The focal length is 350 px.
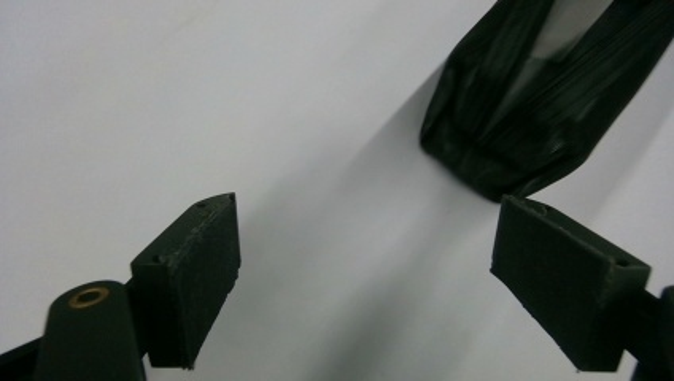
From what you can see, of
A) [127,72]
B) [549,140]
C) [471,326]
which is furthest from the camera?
[127,72]

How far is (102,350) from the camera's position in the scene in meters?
0.050

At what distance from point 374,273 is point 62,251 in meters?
0.146

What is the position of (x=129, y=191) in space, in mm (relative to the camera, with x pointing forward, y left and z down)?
(173, 105, 0)

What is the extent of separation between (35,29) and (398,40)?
23.2 centimetres

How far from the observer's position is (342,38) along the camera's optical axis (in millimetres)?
216

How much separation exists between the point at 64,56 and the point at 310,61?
15.2 cm

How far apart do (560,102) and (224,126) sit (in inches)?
6.13

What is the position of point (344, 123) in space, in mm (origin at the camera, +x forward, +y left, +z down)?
(189, -4, -37)

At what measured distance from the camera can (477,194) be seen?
6.75 inches

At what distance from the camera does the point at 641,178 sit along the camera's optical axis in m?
0.175

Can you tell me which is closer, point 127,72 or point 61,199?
point 61,199

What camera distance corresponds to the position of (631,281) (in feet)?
0.209

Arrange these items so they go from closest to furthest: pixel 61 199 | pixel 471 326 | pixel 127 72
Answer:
pixel 471 326 < pixel 61 199 < pixel 127 72

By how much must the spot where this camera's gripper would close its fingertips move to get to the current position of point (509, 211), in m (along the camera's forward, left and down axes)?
(-0.021, -0.037, -0.002)

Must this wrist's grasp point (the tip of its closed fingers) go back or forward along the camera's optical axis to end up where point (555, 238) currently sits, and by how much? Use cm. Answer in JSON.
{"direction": "back", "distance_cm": 3.7}

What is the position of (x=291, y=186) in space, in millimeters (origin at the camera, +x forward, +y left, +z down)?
(174, 23, -2)

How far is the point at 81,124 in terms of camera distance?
0.625ft

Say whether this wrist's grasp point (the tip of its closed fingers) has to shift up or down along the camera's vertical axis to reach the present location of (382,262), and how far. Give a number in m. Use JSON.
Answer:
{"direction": "down", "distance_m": 0.026}

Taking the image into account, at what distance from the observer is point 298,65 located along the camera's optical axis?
207 millimetres

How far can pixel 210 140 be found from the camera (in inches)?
7.29

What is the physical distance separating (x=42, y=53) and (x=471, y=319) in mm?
286

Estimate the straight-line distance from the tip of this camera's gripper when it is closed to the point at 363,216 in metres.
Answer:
0.054

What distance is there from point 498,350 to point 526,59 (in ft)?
0.379

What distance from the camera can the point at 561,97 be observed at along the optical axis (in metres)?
0.118

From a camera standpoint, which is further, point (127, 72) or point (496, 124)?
point (127, 72)

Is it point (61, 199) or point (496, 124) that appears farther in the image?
point (61, 199)
